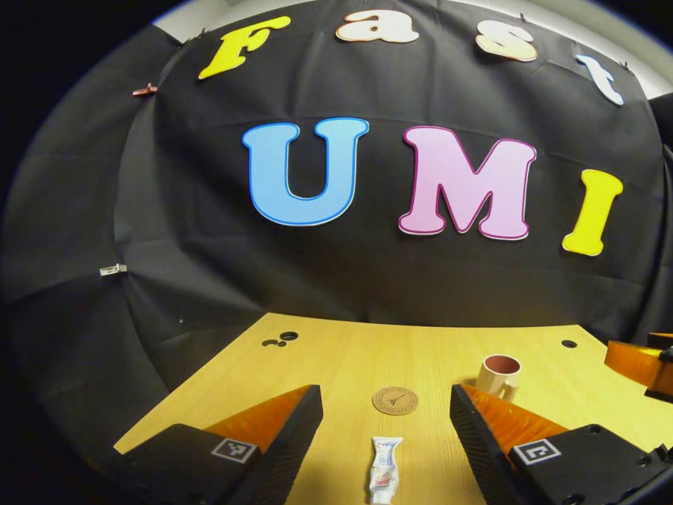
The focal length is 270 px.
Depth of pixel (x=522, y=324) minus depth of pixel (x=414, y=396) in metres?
0.207 m
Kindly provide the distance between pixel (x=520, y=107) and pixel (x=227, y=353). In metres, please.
1.049 m
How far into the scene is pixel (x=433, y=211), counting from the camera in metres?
0.604 m
